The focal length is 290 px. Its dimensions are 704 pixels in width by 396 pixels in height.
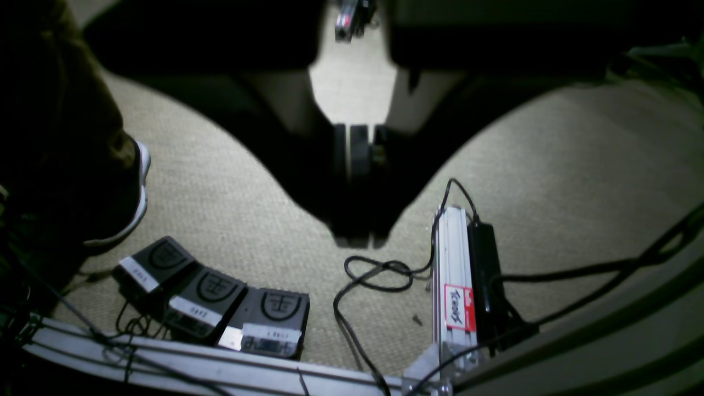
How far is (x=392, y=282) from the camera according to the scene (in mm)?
590

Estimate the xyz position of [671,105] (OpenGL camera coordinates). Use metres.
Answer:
(1.169, 0.340, -1.058)

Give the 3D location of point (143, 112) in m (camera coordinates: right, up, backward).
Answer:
(-0.600, 0.246, -0.859)

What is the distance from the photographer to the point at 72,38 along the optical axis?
44.1cm

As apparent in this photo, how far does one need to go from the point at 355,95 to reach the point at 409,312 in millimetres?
655

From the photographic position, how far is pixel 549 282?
0.604 meters

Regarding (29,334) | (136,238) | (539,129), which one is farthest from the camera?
(539,129)

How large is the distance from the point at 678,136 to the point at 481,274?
1012mm

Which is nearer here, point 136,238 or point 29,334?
point 29,334

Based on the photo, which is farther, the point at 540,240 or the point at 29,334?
the point at 540,240

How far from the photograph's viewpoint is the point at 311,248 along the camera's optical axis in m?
0.623

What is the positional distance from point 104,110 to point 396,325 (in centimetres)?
65.2

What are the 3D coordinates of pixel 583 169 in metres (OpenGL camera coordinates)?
(0.630, 0.077, -0.814)

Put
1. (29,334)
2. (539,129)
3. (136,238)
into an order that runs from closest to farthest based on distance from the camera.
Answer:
(29,334), (136,238), (539,129)

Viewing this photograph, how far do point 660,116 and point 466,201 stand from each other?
2.882 feet

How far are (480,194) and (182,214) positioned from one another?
2.307 ft

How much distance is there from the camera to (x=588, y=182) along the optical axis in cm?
78.1

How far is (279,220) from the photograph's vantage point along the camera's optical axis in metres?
0.660

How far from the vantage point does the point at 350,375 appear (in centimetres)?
45.0

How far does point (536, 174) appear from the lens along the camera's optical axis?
31.19 inches

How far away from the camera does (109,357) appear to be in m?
0.435

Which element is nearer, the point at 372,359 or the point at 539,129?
the point at 372,359

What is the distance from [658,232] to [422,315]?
0.628 meters
